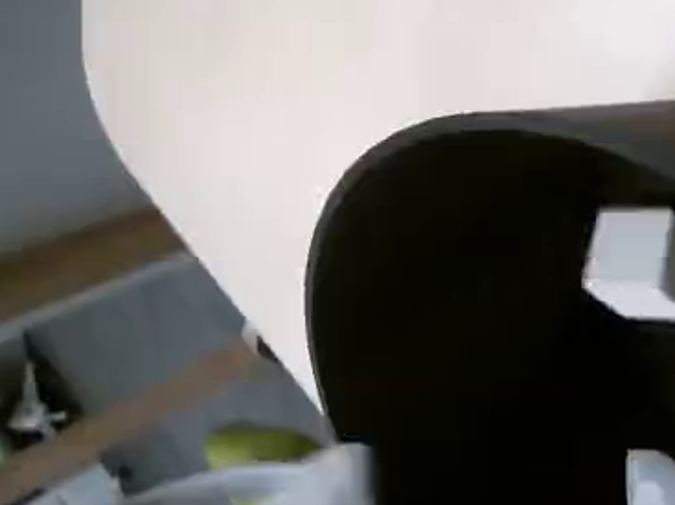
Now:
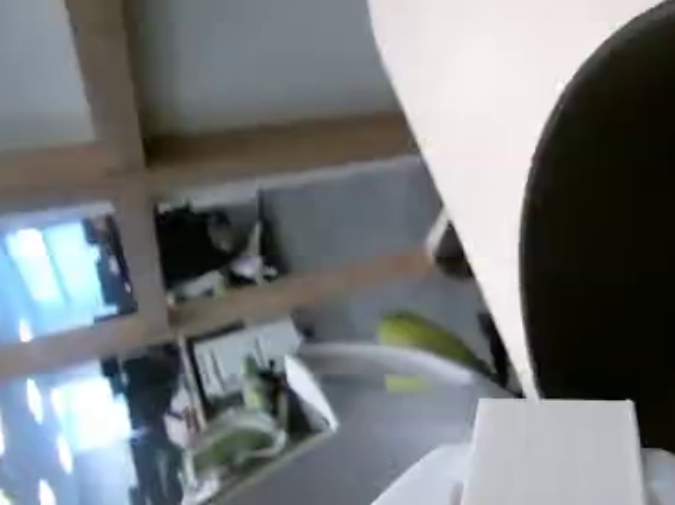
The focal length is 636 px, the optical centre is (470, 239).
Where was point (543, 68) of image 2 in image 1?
[343, 134]
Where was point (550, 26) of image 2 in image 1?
[340, 94]
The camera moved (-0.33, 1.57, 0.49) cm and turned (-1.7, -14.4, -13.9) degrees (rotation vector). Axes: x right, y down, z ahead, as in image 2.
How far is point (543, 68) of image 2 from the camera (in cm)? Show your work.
Match in image 1: (343, 134)
Lens distortion: small
Corrected for the turn = (343, 134) rotated by (1.7, 14.4, 13.9) degrees = (534, 108)
Disparity in y = 108 - 68 = 40 px
Pixels from centre = 108 - 239 = -131 px
Depth = (focal length * move down - pixels from centre * move ahead) / disparity = (636 * 1.57 - (-131) * 0.49) / 40 = (998.52 - (-64.19)) / 40 = 1062.71 / 40 = 26.6 cm
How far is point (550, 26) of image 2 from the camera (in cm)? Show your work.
Match in image 1: (340, 94)
Lens distortion: small
Corrected for the turn = (340, 94) rotated by (1.7, 14.4, 13.9) degrees = (540, 68)
Disparity in y = 68 - 26 = 42 px
Pixels from centre = 68 - 239 = -171 px
Depth = (focal length * move down - pixels from centre * move ahead) / disparity = (636 * 1.57 - (-171) * 0.49) / 42 = (998.52 - (-83.79)) / 42 = 1082.31 / 42 = 25.8 cm
